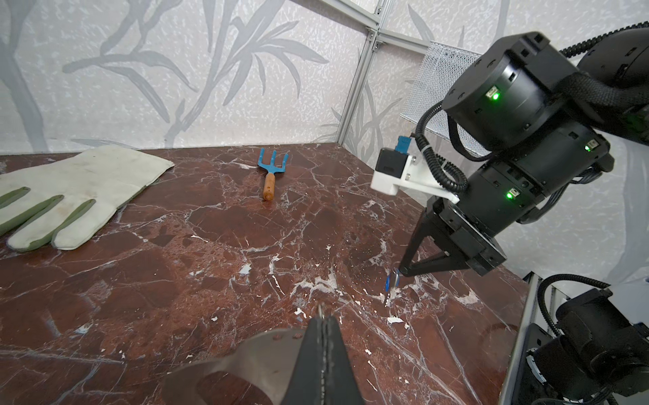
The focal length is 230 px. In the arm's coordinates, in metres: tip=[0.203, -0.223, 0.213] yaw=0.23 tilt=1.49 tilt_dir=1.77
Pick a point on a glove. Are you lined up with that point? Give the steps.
Glove: at (62, 198)
Going straight down, the gripper lands: below the picture
Gap right in the picture ~ -0.331 m
Gap up in the picture ~ 0.222 m
Picture right, in the arm's axes = (cos(yaw), sin(yaw)) = (cos(0.23), sin(0.23)) = (0.974, 0.228)
Picture up, in the arm's axes = (-sin(yaw), cos(yaw)) = (-0.228, 0.974)
Move = gap right * picture right + gap up * picture up = -0.331 * (0.974, 0.228) + 0.222 * (-0.228, 0.974) = (-0.373, 0.141) m
Goal = tip + move = (0.203, -0.223) + (-0.373, 0.141) = (-0.170, -0.082) m
Distance to move = sqrt((-0.373)**2 + 0.141**2) = 0.399 m
Lined up (within 0.02 m)? 0.399 >= 0.02, so no
